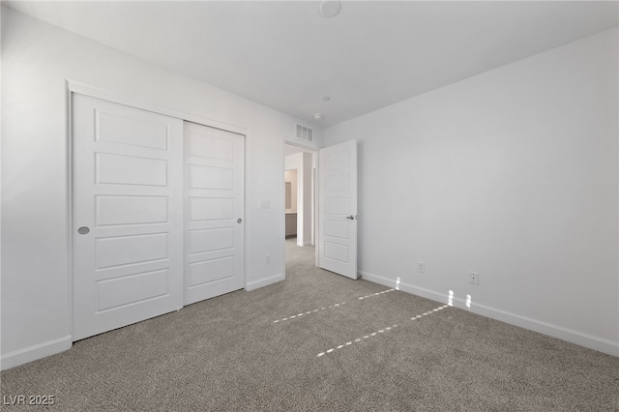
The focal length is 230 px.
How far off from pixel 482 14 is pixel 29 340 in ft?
13.6

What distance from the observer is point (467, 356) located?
5.78 ft

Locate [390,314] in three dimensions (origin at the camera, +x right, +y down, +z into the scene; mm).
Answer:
(862, 1161, 2418)

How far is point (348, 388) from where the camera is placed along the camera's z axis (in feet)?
4.75

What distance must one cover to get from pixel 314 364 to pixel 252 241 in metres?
1.82

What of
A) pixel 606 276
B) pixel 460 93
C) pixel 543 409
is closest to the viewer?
pixel 543 409

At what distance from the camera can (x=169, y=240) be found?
7.97 ft

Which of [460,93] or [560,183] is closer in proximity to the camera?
[560,183]

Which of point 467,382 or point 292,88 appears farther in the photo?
point 292,88

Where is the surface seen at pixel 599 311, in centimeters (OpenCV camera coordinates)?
(236, 86, 185)

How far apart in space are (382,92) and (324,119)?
3.64 ft

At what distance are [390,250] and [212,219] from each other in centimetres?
247

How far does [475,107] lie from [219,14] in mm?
2635

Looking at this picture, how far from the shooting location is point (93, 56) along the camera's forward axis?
1.96 meters

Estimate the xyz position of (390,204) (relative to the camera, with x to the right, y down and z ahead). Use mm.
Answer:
(1169, -21, 3281)

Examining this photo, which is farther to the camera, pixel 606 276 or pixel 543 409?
pixel 606 276

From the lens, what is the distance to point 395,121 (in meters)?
3.20

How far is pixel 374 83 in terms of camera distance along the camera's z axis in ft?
8.70

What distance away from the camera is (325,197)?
4.04 metres

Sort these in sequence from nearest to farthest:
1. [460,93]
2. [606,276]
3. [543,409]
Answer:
[543,409] → [606,276] → [460,93]

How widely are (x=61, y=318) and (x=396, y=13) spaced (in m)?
3.50

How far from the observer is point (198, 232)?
8.88 ft

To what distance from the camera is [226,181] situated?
2939mm
